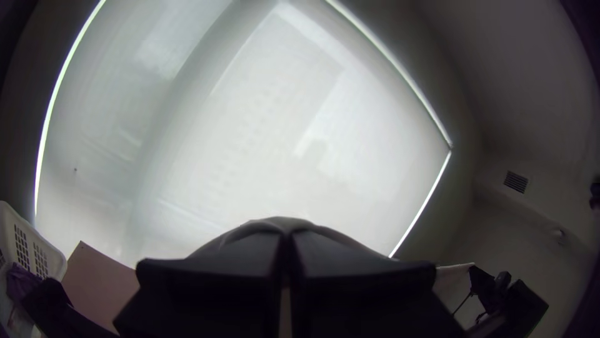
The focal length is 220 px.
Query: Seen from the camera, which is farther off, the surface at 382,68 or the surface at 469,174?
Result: surface at 469,174
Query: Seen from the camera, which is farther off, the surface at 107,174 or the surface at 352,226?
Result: surface at 352,226
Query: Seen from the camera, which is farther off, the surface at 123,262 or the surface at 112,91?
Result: surface at 123,262
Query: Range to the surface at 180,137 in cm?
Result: 63.1
